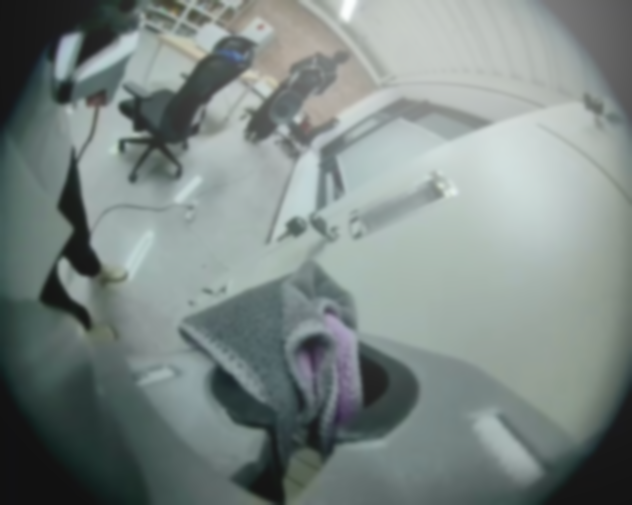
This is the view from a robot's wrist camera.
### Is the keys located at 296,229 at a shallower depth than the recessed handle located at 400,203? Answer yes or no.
no

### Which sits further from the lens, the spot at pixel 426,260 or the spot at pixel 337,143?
spot at pixel 337,143

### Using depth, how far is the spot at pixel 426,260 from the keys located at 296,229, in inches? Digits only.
5.6

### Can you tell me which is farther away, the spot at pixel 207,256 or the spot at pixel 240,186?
spot at pixel 240,186

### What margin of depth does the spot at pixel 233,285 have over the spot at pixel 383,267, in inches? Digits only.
8.7

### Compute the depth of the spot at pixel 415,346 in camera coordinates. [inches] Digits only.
2.8

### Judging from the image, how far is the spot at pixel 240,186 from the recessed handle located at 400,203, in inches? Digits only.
68.1

